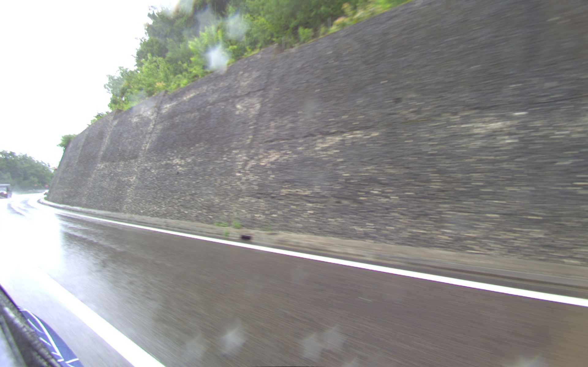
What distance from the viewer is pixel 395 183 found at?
23.3 ft

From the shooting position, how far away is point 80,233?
10.7 metres

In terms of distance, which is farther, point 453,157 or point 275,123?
point 275,123

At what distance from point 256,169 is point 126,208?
35.2 ft

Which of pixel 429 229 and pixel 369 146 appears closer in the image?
pixel 429 229

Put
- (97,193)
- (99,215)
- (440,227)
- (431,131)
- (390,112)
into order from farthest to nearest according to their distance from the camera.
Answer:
(97,193)
(99,215)
(390,112)
(431,131)
(440,227)

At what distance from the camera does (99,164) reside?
24.0 metres

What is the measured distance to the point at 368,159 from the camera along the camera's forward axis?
771 centimetres

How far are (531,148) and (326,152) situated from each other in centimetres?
456

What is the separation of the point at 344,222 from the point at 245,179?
4.28 meters

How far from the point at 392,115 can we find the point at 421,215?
2581 mm

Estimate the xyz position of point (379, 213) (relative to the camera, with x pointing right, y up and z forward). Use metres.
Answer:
(2.12, -0.70, 7.17)

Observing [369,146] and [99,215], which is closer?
[369,146]

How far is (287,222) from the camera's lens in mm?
8828

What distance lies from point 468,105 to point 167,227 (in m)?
10.8

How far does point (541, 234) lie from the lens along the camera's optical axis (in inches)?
205

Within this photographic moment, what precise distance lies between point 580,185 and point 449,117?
2.55 m

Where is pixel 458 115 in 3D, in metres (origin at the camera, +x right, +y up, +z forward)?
(3.66, 1.41, 6.60)

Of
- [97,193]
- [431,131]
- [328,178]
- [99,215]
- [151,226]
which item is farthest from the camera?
[97,193]

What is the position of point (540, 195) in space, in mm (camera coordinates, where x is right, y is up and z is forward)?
(4395, -222, 5349)

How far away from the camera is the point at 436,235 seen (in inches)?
242

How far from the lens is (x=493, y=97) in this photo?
20.3 ft

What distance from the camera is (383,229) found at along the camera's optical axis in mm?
6940
